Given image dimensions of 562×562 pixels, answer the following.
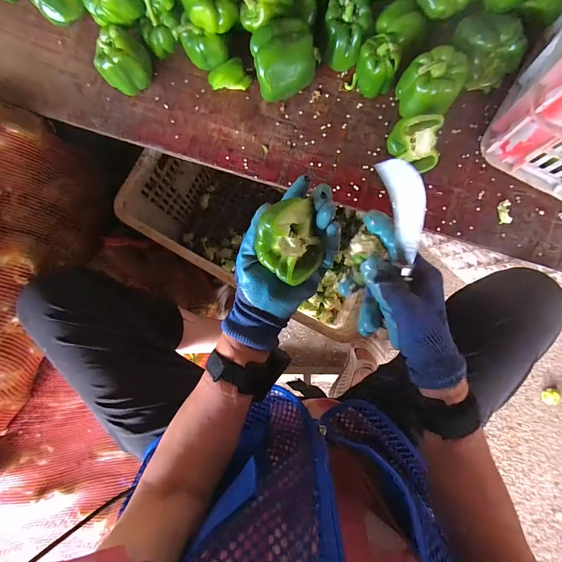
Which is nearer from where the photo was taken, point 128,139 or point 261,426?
point 261,426

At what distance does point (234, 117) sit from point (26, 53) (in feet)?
1.300

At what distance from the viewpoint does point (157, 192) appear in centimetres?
64.9

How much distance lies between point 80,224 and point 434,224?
61.4 centimetres

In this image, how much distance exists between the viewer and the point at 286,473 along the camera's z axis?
30.0 cm

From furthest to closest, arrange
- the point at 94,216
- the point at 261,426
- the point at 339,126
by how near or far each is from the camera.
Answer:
1. the point at 94,216
2. the point at 339,126
3. the point at 261,426

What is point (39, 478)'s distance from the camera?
0.543 meters

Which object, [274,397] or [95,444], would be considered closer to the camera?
[274,397]

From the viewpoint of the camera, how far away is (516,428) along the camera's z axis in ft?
2.458

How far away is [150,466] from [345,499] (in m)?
0.200

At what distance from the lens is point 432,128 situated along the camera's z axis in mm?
425

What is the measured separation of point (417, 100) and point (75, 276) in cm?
56.0

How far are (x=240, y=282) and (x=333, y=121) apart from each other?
329 mm

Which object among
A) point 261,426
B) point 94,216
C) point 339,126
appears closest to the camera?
point 261,426

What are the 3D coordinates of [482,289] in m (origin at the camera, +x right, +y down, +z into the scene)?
(0.324, 0.013, 0.489)

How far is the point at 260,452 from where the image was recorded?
0.347 meters

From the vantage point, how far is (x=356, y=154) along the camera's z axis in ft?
1.566

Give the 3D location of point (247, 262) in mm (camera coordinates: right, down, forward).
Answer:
(-36, -20, 318)

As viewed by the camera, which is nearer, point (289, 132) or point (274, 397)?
point (274, 397)

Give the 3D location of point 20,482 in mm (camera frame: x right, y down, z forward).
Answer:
(-462, 356, 530)

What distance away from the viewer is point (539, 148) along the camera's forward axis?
0.392m

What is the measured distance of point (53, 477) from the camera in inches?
21.60

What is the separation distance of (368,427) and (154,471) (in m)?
0.260
